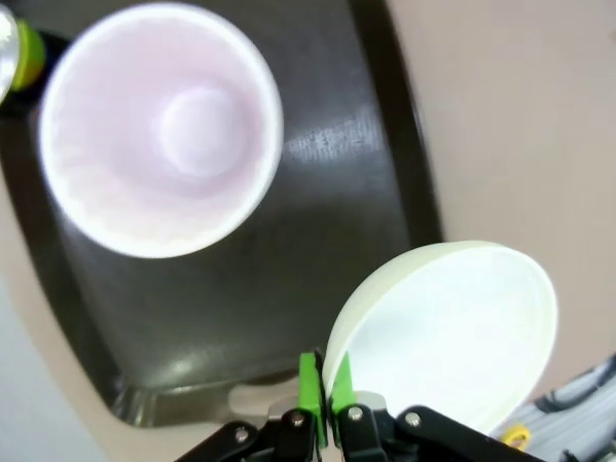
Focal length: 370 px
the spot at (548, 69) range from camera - 9 inches
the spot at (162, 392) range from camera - 11 inches
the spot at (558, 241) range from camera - 11 inches
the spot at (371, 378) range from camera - 7 inches
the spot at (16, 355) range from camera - 10 inches
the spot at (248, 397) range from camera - 11 inches
